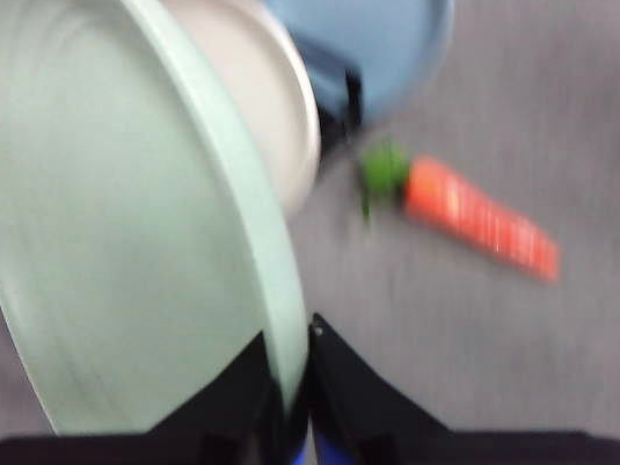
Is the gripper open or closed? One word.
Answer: Closed
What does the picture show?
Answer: A dark gripper holds the rim of a pale green plate over a gray surface, with a toy-like orange carrot with a green top, a cream-colored dish and a blue dish nearby.
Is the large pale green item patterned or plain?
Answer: Plain, with no visible pattern
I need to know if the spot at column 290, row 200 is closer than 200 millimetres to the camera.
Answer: no
